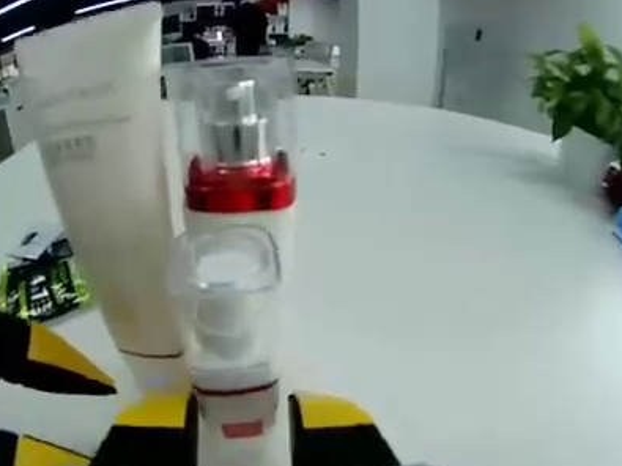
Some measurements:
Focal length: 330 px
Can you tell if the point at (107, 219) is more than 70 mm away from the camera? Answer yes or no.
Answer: yes
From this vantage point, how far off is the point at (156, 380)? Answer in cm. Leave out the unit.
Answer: 15.4
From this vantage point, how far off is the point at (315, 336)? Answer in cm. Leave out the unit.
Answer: 20.7
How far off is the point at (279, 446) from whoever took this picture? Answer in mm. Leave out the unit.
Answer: 142
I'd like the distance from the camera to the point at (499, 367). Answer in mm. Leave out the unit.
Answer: 191
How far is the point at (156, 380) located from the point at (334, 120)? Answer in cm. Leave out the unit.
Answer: 65.2
